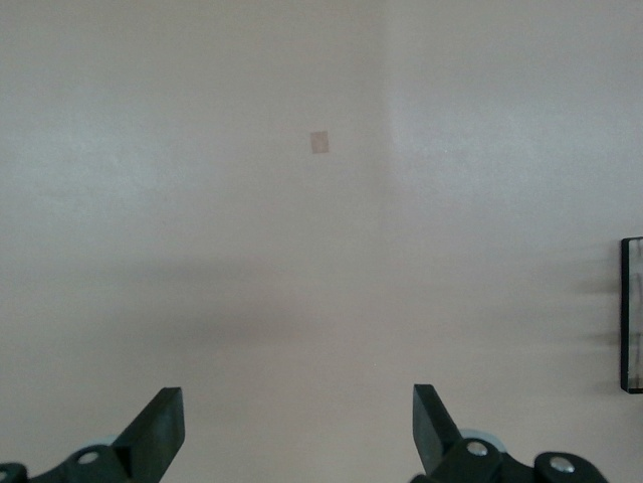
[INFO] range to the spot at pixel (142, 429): 11.9 centimetres
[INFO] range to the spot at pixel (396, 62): 53.2 centimetres
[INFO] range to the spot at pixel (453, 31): 52.4 centimetres
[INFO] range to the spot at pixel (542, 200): 54.4 centimetres
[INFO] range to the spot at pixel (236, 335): 58.0 centimetres
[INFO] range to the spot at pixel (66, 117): 55.5 centimetres
